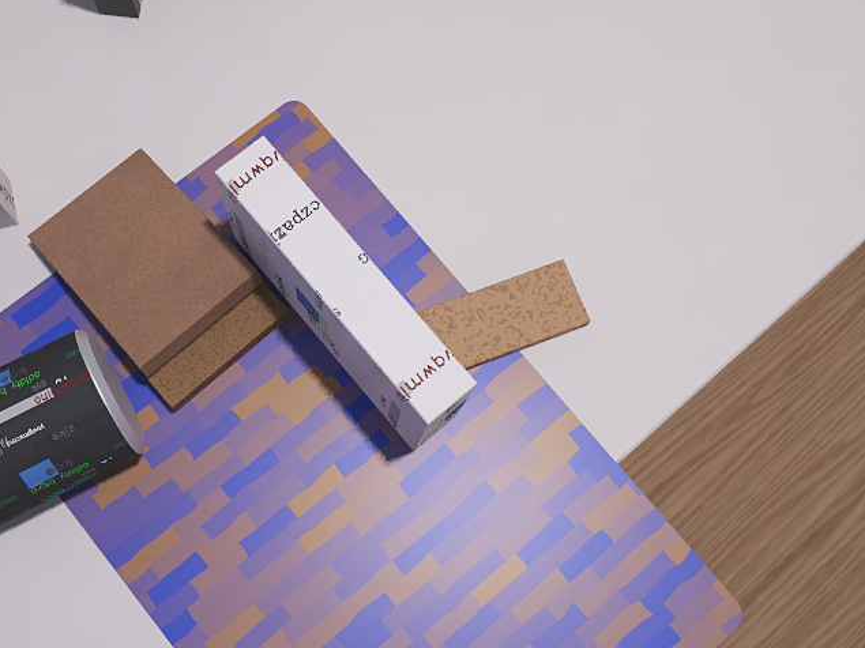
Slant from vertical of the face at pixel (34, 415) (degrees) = 85
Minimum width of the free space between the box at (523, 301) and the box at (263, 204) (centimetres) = 0.6
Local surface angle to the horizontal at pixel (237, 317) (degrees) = 0
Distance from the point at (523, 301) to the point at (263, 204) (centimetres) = 17.4
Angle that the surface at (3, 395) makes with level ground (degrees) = 22
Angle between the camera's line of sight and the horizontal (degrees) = 76
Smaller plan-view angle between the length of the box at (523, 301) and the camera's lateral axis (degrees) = 22
